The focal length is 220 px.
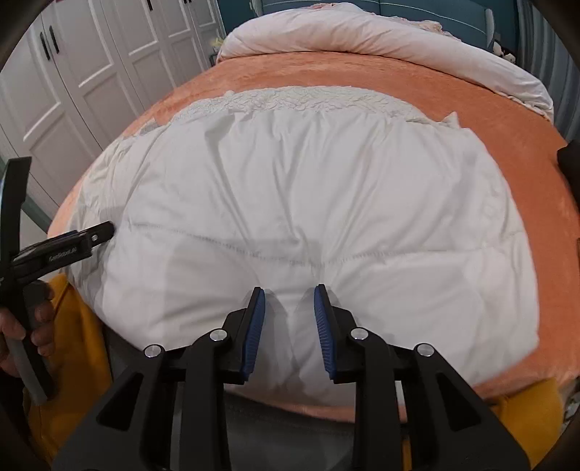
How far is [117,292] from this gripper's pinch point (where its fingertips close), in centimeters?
13.9

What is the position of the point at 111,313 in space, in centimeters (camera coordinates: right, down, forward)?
(-14.3, 6.2, 13.0)

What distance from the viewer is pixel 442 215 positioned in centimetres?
12.0

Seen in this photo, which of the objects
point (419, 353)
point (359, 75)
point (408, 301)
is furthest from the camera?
point (359, 75)

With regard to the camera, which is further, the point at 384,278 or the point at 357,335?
the point at 384,278

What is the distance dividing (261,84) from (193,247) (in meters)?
0.524

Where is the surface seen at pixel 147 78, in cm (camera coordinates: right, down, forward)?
(-89.1, -99.9, 91.8)

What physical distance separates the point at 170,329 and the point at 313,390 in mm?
91

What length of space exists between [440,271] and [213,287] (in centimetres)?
13.4

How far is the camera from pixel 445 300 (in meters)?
0.097

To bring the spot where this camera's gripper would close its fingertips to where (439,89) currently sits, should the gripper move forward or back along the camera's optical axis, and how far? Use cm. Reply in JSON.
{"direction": "forward", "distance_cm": 26.1}

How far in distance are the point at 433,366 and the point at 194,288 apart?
5.07 inches

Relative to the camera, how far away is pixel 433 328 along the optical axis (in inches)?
3.61

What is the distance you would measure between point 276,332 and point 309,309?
0.070 ft

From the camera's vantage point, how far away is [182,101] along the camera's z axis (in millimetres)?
512

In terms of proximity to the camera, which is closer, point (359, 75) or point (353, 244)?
point (353, 244)

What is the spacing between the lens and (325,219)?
0.136 meters

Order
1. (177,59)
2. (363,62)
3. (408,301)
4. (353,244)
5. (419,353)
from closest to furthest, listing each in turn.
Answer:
(419,353)
(408,301)
(353,244)
(363,62)
(177,59)

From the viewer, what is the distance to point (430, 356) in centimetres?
5.8

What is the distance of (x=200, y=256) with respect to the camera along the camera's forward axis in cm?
13.7

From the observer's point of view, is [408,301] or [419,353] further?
[408,301]

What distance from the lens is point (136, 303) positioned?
12.9 cm

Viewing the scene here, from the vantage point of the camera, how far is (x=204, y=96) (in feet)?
1.618

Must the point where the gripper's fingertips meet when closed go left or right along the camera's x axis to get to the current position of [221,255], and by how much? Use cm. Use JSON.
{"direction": "left", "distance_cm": 4.4}

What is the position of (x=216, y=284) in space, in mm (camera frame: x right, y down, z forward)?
(-44, 29, 127)

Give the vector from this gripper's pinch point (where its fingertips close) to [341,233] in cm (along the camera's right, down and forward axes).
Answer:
(3.0, -3.8, 0.1)

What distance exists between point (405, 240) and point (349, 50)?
937 millimetres
